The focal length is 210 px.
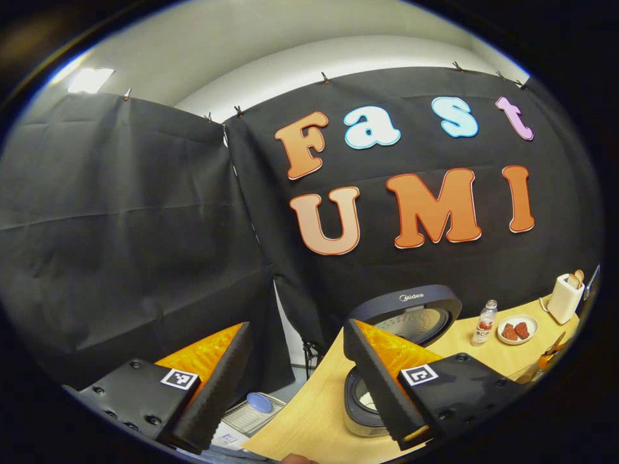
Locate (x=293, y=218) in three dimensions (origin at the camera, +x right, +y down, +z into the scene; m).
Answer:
(-0.077, -0.077, 1.008)

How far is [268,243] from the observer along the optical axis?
3.539 ft

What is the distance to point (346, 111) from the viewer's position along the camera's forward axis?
752 mm

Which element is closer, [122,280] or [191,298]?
[122,280]

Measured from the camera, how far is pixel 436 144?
0.624 meters

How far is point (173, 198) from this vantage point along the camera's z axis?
634 millimetres

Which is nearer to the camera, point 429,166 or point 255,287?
point 429,166

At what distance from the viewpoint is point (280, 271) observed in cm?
109.9

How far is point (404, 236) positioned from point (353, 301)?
17.07 inches

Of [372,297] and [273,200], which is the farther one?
[273,200]

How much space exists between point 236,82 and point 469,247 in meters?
1.673

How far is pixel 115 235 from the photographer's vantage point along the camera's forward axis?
1.274 feet

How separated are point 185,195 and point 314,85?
2.768 ft

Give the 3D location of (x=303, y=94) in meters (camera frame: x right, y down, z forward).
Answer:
(-0.012, -0.775, 0.810)

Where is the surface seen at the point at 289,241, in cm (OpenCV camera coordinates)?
(-10.4, 5.9, 105.8)

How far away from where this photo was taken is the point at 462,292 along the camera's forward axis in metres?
0.661

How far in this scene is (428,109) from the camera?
59.2 centimetres

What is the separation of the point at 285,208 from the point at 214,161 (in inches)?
18.30

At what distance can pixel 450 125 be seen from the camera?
22.44 inches

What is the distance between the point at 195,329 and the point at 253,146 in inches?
40.58

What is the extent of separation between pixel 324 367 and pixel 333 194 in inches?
30.56

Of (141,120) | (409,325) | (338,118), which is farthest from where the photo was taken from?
(338,118)

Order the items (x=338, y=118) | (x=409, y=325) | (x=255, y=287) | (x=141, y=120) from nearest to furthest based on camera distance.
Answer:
(x=409, y=325) < (x=141, y=120) < (x=338, y=118) < (x=255, y=287)
